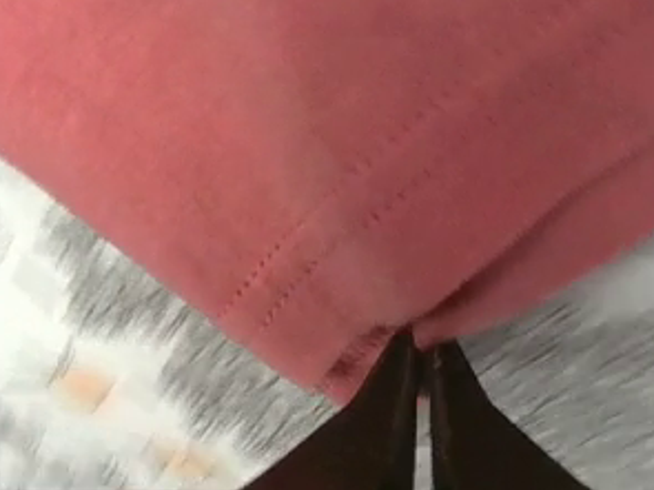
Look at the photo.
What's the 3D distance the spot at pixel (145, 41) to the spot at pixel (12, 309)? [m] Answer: About 0.073 m, straight-line.
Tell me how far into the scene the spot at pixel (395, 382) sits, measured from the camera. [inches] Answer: It's 4.6 in away.
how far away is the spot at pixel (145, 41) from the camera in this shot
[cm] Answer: Roughly 12.9 cm.
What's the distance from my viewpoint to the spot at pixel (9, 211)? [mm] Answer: 160 mm.
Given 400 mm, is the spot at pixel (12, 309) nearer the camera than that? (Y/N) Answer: Y
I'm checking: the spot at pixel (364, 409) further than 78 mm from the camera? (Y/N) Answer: Y
